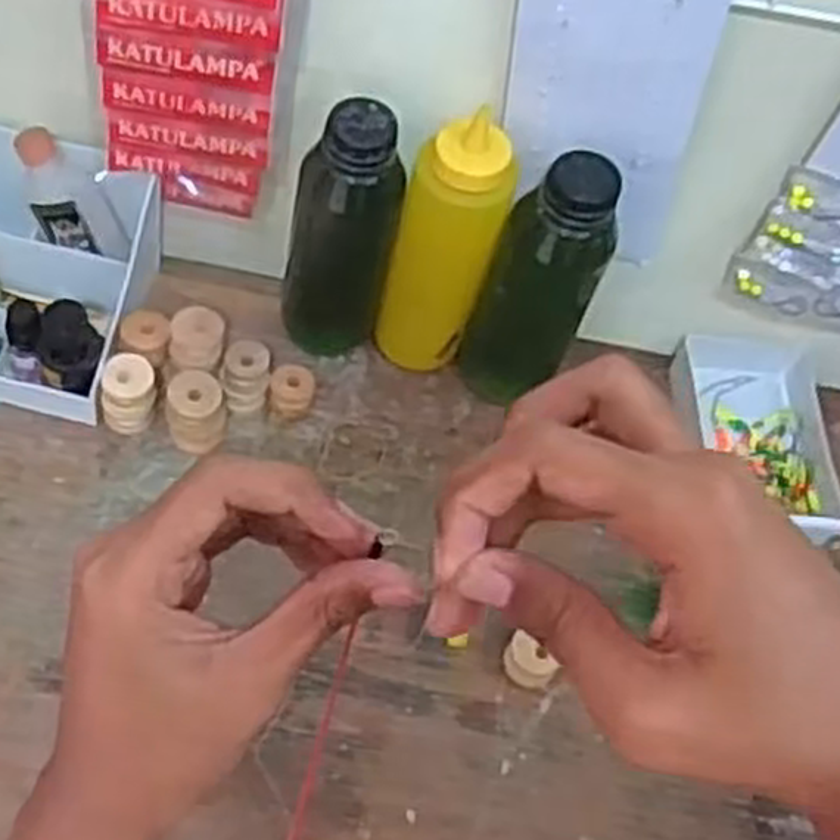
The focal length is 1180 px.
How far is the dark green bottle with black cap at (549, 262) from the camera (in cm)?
70.9
